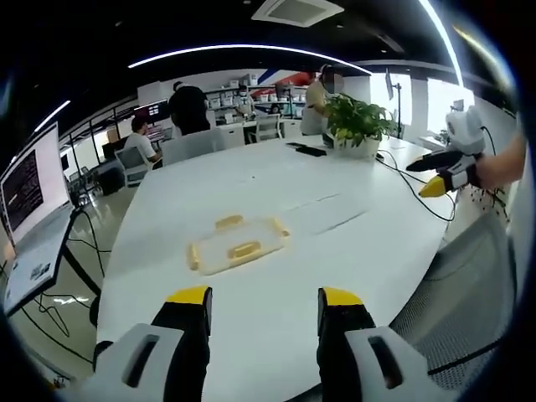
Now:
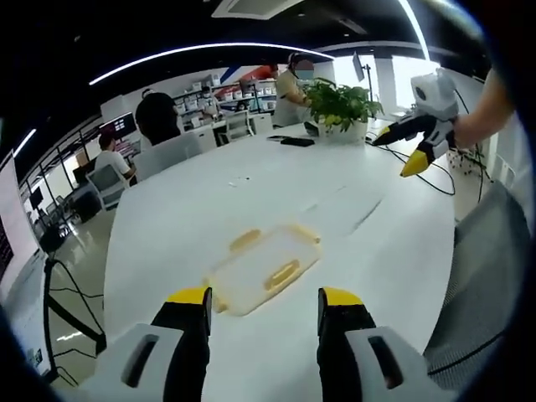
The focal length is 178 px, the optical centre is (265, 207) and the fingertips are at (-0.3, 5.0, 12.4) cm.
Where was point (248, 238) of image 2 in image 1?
[230, 221]
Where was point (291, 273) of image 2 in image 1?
[252, 251]
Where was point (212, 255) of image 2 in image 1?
[202, 230]
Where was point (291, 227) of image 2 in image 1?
[268, 220]
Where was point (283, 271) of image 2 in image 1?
[244, 247]
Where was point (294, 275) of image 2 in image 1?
[255, 254]
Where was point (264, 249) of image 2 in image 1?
[240, 233]
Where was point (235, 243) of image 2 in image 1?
[220, 222]
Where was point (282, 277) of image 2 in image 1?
[244, 252]
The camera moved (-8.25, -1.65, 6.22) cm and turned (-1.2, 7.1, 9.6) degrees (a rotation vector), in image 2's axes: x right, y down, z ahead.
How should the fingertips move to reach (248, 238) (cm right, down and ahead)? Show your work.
Same point in image 1: (230, 221)
Lens distortion: small
Without the rotation = (230, 221) rotated by (1.2, -7.1, -9.6) degrees = (209, 225)
Parallax in x = 209 - 248 = -39 px
Pixels from centre = 209 - 265 = -56 px
Depth = (focal length * move right - pixels from centre * move ahead) / parallax = (178 * (-8.25) - (-56) * 6.22) / (-39) = (-1468.5 - (-348.32)) / (-39) = -1120.18 / (-39) = 28.7 cm
Right of the camera = (x - centre x) * depth / focal length = (248 - 265) * 28.7 / 178 = -2.7 cm
Down from the camera = (y - centre y) * depth / focal length = (238 - 207) * 28.7 / 178 = 5.0 cm
Offset = (right, down, depth) - fingertips = (-2.7, 5.0, 28.7) - (-0.3, 5.0, 12.4) = (-2.4, 0.0, 16.3) cm
Would the fingertips close on that exact spot? no
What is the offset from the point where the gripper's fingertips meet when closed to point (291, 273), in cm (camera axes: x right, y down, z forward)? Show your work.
Same point in image 1: (252, 251)
Lens distortion: small
Without the rotation = (252, 251) rotated by (1.2, -7.1, -9.6) degrees = (237, 251)
Parallax in x = 237 - 291 = -54 px
Pixels from centre = 237 - 265 = -28 px
Depth = (focal length * move right - pixels from centre * move ahead) / parallax = (178 * (-8.25) - (-28) * 6.22) / (-54) = (-1468.5 - (-174.16)) / (-54) = -1294.34 / (-54) = 24.0 cm
Right of the camera ≈ 3.8 cm
Down from the camera ≈ 9.4 cm
Offset = (right, down, depth) - fingertips = (3.8, 9.4, 24.0) - (-0.3, 5.0, 12.4) = (4.1, 4.4, 11.6) cm
Would the fingertips close on that exact spot? no
